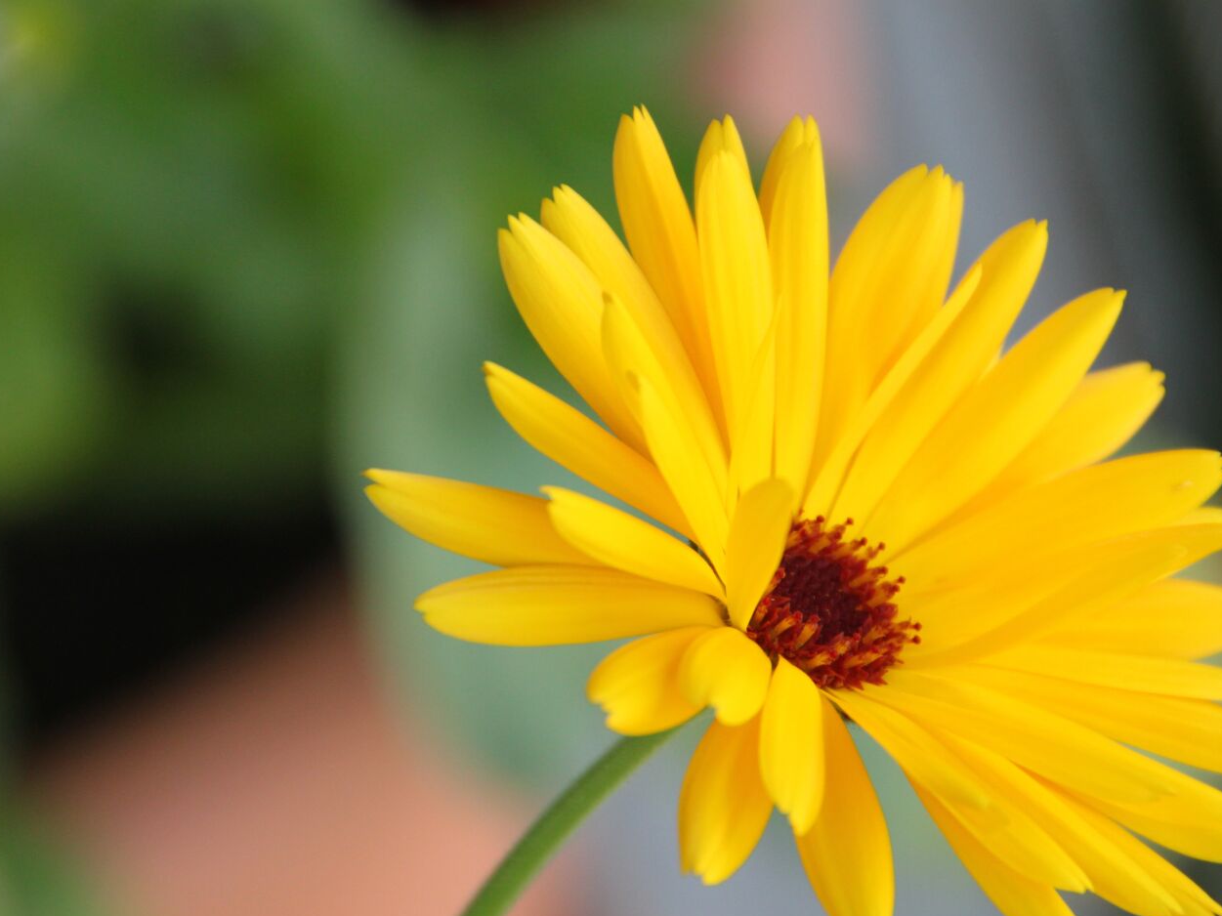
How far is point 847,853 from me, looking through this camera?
Depth: 13.9 cm.
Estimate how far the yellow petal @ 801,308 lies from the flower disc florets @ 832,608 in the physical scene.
Straight line: 3.7 cm.
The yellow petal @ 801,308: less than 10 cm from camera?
no
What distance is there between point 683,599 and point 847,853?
I'd say 1.9 cm.
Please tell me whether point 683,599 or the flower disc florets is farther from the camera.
That would be the flower disc florets.
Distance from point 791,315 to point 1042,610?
2.5 cm or so.
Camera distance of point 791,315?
15.2 cm or so.
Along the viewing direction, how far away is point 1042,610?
The camera is 15.0 cm from point 1042,610.
